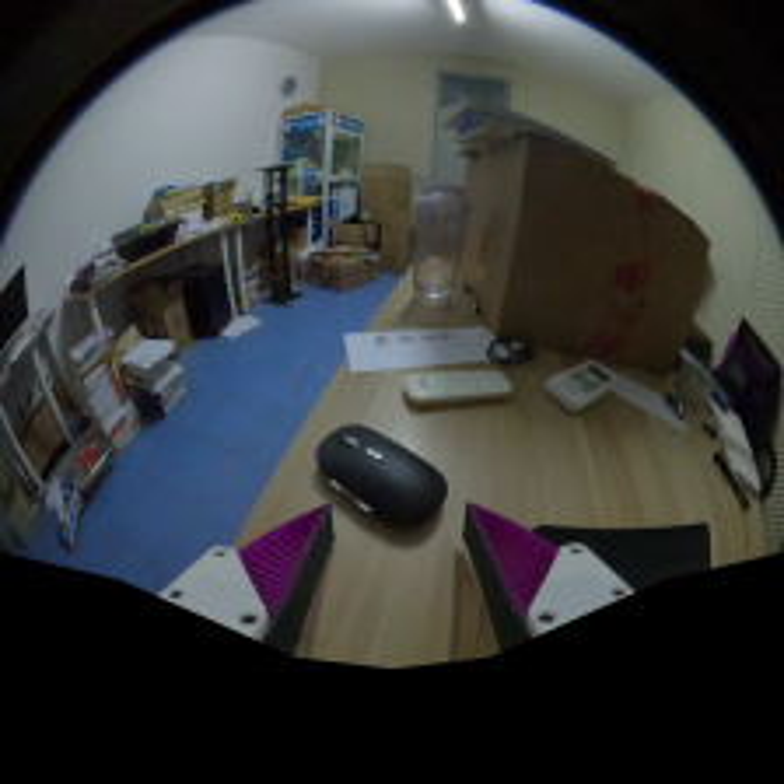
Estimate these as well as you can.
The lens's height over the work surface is 0.202 meters.
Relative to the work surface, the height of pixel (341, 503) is 0.000 meters.
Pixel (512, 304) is 0.062 meters above the work surface.
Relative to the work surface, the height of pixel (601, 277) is 0.137 meters.
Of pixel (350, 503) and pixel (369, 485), pixel (350, 503) is lower.
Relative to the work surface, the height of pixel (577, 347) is 0.015 meters.
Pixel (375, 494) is 0.021 meters above the work surface.
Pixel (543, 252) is 0.146 meters above the work surface.
